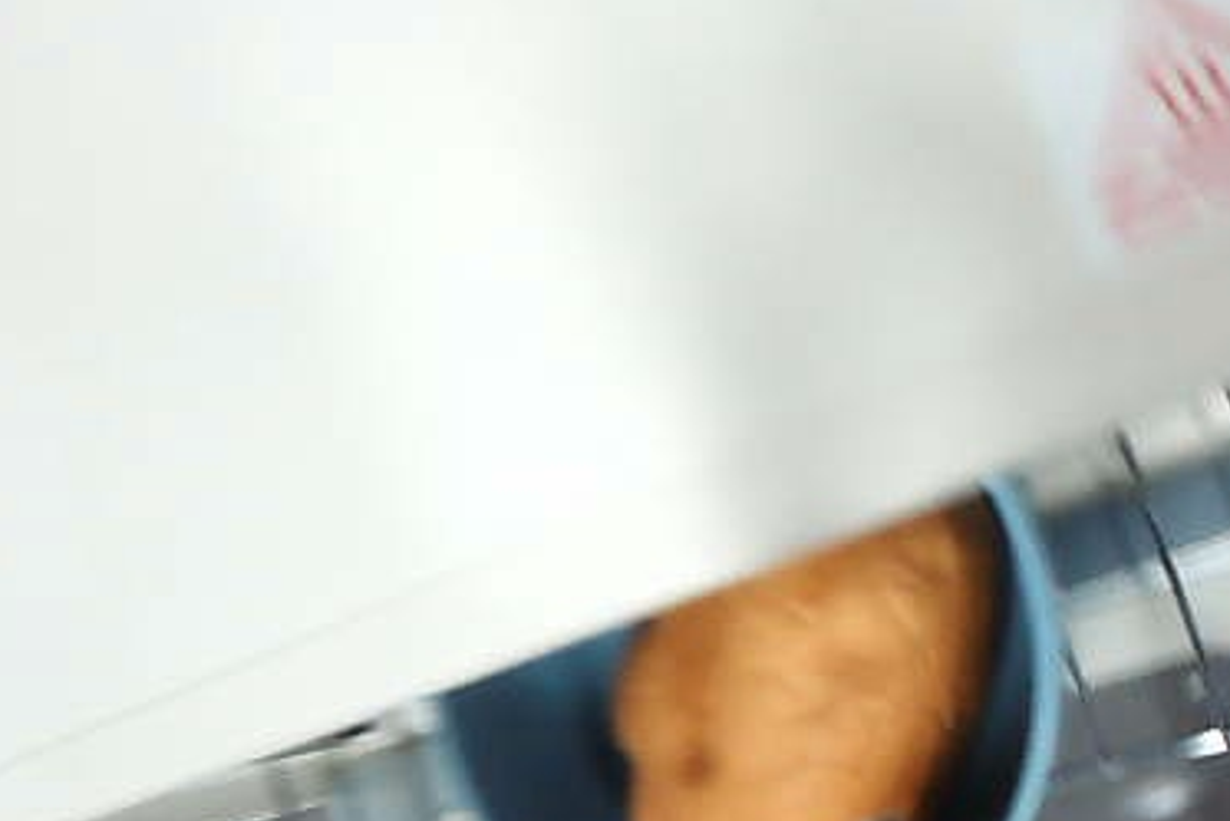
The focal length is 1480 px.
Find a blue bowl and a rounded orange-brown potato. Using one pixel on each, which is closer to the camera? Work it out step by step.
Blue bowl: at (529, 730), depth ≈ 28.0 cm
Rounded orange-brown potato: at (793, 703), depth ≈ 24.4 cm
Compare the depths: 24.4 < 28.0
Answer: rounded orange-brown potato
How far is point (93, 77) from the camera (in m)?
0.212
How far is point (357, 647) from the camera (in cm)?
20.2
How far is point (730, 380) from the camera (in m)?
0.169
